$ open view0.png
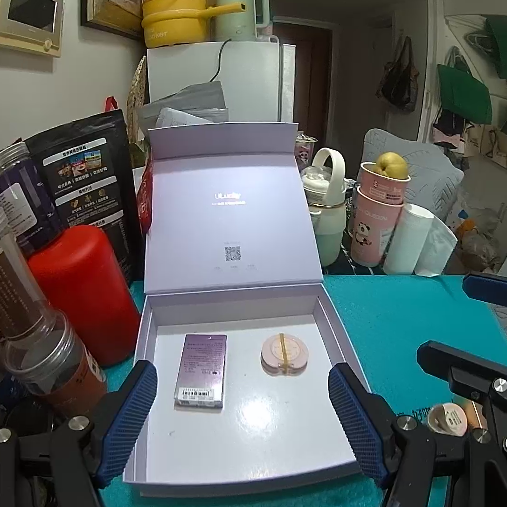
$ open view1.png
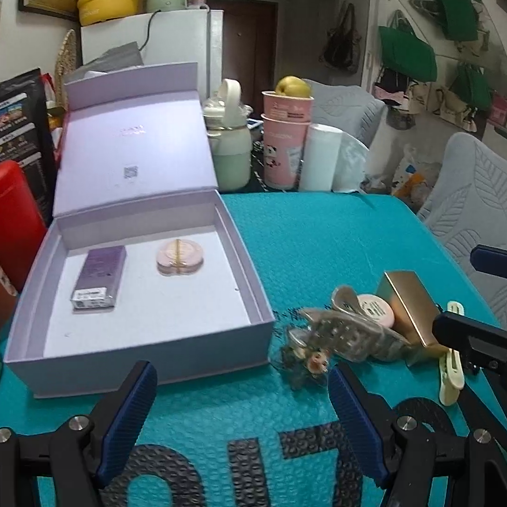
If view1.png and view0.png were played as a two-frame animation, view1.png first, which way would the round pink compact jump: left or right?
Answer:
right
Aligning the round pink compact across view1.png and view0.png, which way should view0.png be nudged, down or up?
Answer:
up
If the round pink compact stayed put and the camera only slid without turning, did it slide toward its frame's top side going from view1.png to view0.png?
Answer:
yes
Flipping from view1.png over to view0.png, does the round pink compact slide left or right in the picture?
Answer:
right
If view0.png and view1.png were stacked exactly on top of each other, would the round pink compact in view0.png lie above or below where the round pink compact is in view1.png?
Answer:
below
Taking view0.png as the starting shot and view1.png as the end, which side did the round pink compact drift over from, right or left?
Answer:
right
